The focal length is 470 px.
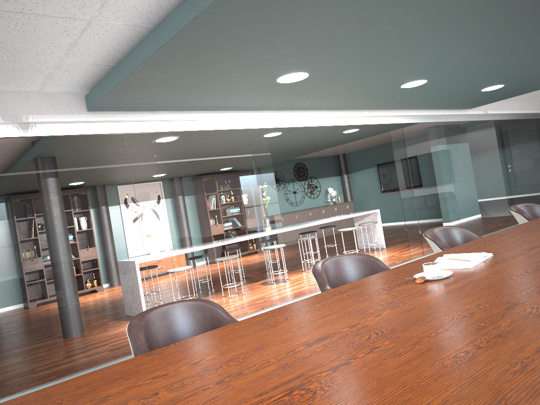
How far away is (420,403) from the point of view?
2.69 feet

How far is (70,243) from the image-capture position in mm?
3541

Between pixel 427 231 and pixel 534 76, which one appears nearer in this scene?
pixel 427 231

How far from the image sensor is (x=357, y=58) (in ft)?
11.1

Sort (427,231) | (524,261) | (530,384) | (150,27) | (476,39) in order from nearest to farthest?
(530,384) → (524,261) → (150,27) → (427,231) → (476,39)

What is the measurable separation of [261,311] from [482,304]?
333cm

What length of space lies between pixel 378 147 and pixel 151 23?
1091 cm

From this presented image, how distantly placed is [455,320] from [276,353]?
1.60 ft

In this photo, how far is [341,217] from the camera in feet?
25.5

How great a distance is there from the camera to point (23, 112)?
3.36 meters

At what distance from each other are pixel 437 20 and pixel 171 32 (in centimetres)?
160

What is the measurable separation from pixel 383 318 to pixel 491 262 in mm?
815

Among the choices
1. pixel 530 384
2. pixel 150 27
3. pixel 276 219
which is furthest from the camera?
pixel 276 219

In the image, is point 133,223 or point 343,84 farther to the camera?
point 343,84

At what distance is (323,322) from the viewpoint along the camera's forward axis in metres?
1.44

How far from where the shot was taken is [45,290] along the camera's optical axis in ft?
11.2

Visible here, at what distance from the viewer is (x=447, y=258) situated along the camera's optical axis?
204 cm

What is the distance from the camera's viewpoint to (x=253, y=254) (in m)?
4.55

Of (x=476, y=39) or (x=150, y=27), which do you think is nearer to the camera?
(x=150, y=27)

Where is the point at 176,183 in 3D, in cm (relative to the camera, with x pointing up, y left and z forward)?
(17, 82, 413)

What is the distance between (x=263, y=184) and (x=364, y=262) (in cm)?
236

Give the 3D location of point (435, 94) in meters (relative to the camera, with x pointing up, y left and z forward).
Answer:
(1.24, -1.90, 5.35)

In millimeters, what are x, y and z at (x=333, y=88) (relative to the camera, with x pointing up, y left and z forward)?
(1024, -565, 4195)
